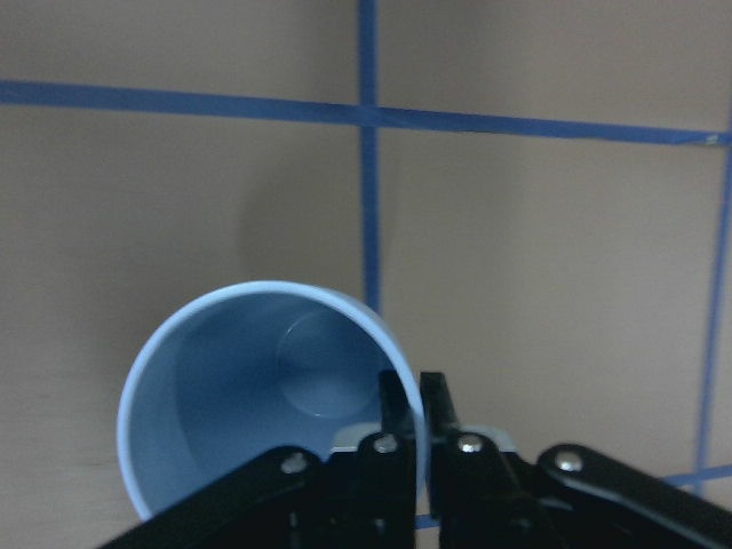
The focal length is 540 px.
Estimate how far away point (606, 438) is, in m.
0.358
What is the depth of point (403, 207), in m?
0.285
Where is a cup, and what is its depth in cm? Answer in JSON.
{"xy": [263, 365], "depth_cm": 22.0}
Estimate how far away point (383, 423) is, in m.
0.125
